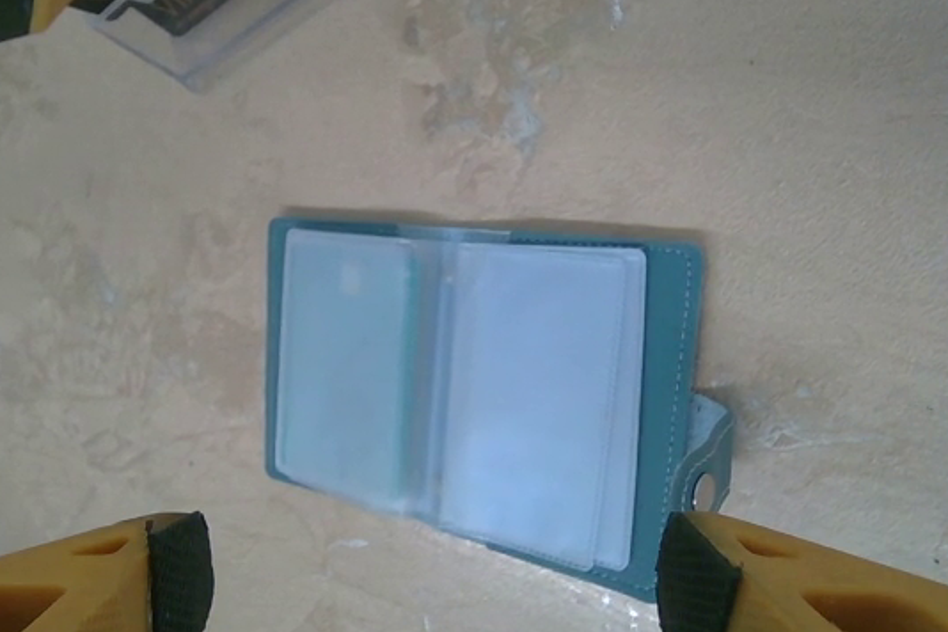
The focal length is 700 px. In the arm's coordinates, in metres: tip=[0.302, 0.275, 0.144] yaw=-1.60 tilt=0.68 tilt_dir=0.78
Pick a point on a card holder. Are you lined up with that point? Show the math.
Card holder: pixel (467, 405)
Where the gripper would land if lowered vertically: (649, 406)
Offset right in the image ≈ -0.058 m
Offset up in the image ≈ -0.005 m
Image right, in the arm's axes = (cos(yaw), sin(yaw)) = (cos(-1.60), sin(-1.60)) = (-0.029, -1.000)
Image up, in the arm's axes = (-sin(yaw), cos(yaw)) = (1.000, -0.029)
Move = offset right * image right + offset up * image up = -0.058 * (-0.029, -1.000) + (-0.005) * (1.000, -0.029) = (-0.003, 0.058) m
New position = tip + move = (0.302, 0.275) + (-0.003, 0.058) = (0.299, 0.333) m
Distance to move = sqrt((-0.003)^2 + 0.058^2) = 0.058 m
Lined up (within 0.02 m)? 0.058 >= 0.02, so no
